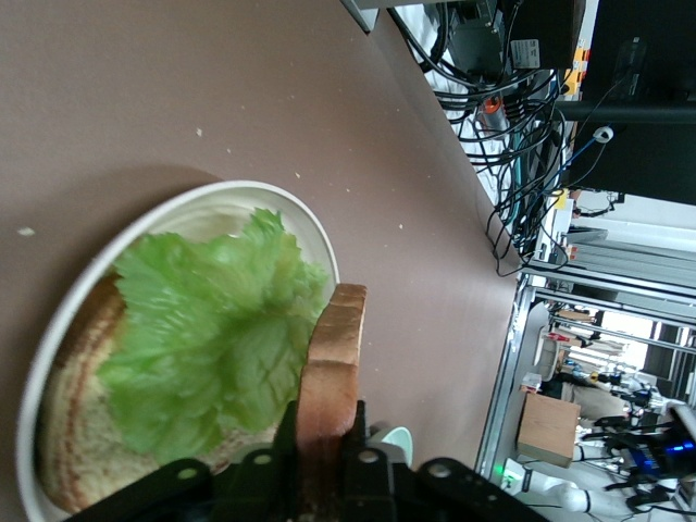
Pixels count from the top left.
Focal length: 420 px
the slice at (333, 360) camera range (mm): 144
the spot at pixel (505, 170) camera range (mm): 818
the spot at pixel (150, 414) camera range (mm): 183
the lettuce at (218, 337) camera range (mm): 200
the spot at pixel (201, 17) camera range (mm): 202
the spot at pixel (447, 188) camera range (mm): 583
